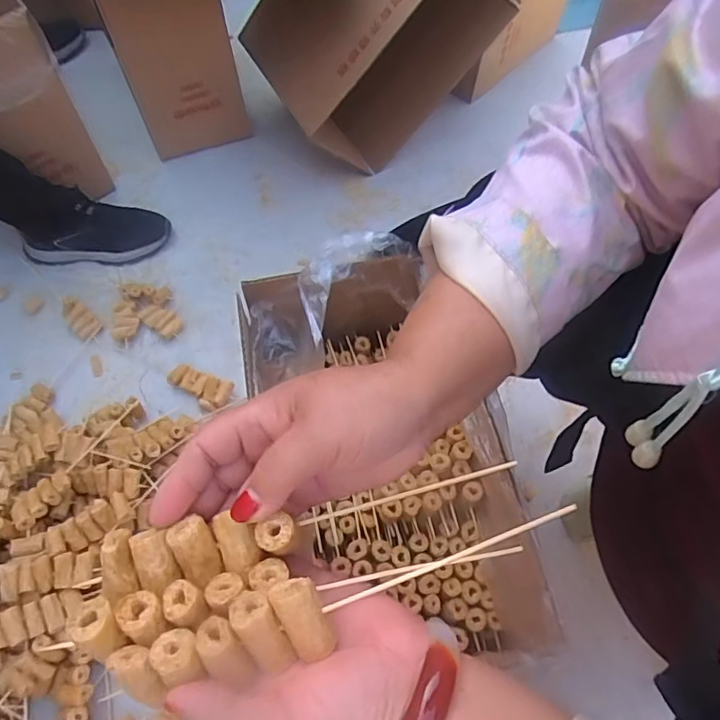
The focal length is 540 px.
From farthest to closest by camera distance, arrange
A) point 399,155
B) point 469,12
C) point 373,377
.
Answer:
point 399,155
point 469,12
point 373,377

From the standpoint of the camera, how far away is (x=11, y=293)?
912mm

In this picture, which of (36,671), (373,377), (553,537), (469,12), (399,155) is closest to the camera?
(373,377)

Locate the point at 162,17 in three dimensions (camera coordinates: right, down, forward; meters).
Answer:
(-0.288, -0.499, 0.783)

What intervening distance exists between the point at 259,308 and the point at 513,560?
0.343m

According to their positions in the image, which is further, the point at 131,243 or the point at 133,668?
the point at 131,243

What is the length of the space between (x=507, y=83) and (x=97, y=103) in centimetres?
86.2

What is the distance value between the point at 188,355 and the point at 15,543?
341 millimetres

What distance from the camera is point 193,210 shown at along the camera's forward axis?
1.001 metres

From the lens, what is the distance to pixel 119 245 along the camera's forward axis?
36.71 inches

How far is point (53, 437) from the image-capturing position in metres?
0.698

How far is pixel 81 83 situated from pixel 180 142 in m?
0.278

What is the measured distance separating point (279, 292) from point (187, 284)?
44.9cm

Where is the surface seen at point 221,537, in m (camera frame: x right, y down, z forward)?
(-0.070, 0.089, 0.270)

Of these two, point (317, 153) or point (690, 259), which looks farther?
point (317, 153)

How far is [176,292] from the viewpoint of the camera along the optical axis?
0.902m

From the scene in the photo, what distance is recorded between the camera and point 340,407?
252 millimetres

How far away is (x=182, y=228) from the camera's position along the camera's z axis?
3.211 ft

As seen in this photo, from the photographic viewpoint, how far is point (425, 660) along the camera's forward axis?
24.2 centimetres

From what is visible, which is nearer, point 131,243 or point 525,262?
point 525,262

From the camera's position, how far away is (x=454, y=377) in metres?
0.275

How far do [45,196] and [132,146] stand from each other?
296mm

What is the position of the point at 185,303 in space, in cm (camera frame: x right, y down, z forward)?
(-29.1, -9.3, 89.5)
